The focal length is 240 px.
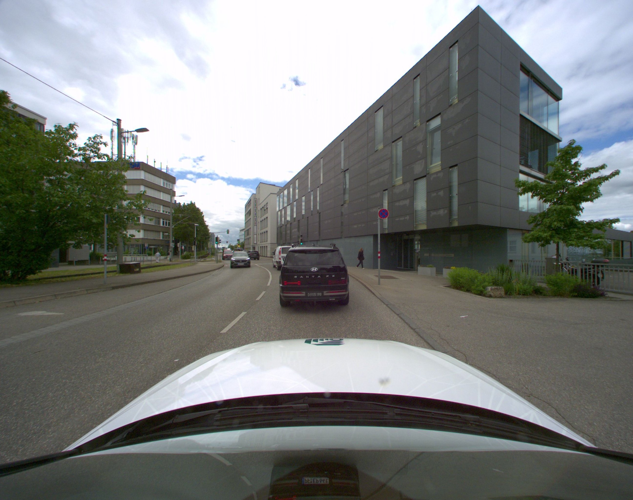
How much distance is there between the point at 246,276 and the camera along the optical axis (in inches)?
567

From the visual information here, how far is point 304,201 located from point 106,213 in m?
24.7

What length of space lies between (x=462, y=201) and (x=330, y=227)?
1502cm

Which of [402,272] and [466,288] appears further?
[402,272]

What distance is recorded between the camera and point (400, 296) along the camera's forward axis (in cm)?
740

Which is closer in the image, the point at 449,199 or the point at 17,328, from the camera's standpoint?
the point at 17,328

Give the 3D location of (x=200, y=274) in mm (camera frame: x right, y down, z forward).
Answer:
(-8565, 1797, 16816)

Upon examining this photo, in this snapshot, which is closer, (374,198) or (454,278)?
(454,278)

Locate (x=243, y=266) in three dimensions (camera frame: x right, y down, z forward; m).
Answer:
(-7.81, 1.81, 24.00)

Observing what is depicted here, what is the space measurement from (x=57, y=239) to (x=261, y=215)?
178 feet

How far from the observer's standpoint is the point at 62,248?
10.6 meters

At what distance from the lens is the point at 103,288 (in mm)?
9406

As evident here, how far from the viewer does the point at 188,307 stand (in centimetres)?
669

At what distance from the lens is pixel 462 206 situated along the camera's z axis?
12002mm

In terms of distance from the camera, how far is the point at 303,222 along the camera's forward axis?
3381cm

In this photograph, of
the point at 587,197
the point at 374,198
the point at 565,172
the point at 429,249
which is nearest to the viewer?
the point at 565,172

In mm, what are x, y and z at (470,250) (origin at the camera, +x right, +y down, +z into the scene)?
(9440, 141, 14965)

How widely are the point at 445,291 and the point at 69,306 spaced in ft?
38.6

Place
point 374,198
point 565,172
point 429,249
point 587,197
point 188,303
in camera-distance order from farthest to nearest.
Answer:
point 374,198, point 429,249, point 587,197, point 565,172, point 188,303

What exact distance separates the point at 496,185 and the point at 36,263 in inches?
835

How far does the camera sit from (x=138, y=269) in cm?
1516

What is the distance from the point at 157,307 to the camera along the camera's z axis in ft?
22.5

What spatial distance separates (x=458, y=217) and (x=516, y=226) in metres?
4.07
